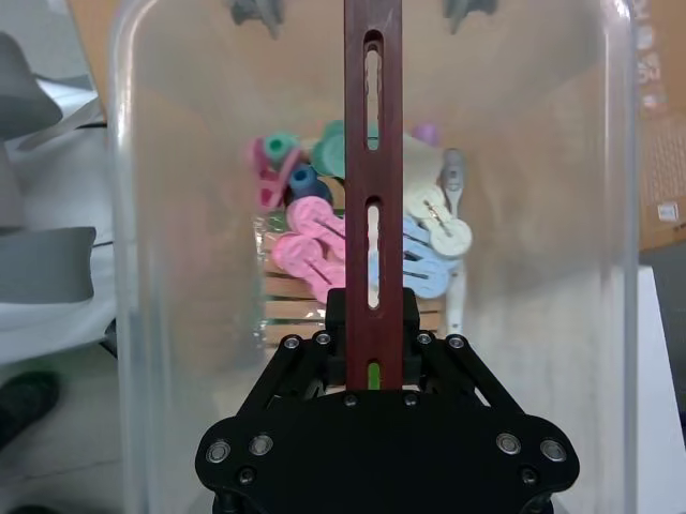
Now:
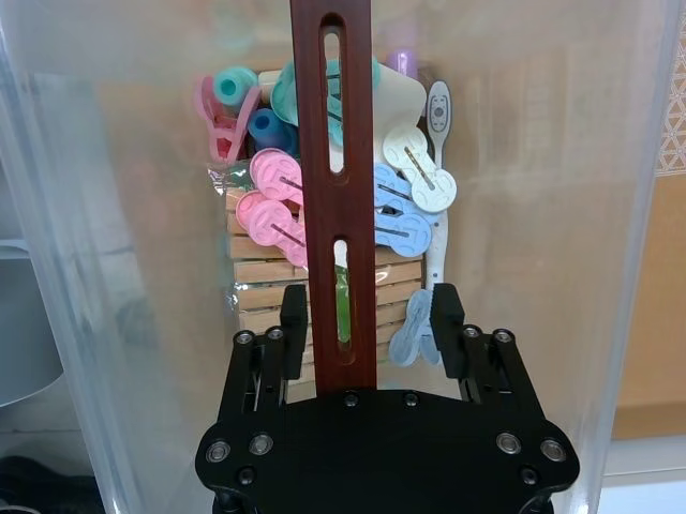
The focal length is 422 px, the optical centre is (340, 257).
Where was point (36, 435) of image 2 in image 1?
[46, 479]
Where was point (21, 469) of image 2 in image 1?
out of view
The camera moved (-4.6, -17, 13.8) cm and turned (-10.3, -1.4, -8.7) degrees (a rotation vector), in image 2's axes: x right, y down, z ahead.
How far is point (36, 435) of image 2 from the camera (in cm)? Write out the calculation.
In image 1: (46, 479)
Lens distortion: small
With the camera's turn undone = (46, 479) rotated by (10.3, 1.4, 8.7) degrees = (57, 346)
Parallax in y = 346 - 435 = -89 px
Pixels from centre = 346 - 257 = 89 px
Depth = (focal length * move down - pixels from centre * move ahead) / parallax = (422 * (-17) - 89 * 13.8) / (-89) = (-7174 - 1228.2) / (-89) = -8402.2 / (-89) = 94.4 cm
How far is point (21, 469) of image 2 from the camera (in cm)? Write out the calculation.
In image 1: out of view, so can't triangulate
Estimated depth ≈ 92.6 cm
